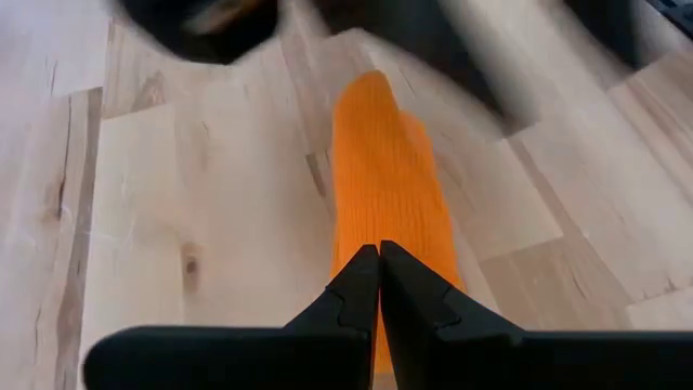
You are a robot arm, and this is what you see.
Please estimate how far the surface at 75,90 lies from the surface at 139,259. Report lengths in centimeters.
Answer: Around 14.3 centimeters.
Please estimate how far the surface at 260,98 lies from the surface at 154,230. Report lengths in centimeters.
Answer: Around 9.8 centimeters.
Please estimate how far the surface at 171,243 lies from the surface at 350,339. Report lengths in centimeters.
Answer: Around 16.7 centimeters.
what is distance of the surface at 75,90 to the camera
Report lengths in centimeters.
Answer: Around 23.2 centimeters.
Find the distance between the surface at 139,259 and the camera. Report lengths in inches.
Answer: Around 6.8 inches.
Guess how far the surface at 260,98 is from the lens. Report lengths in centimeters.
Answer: Around 21.8 centimeters.
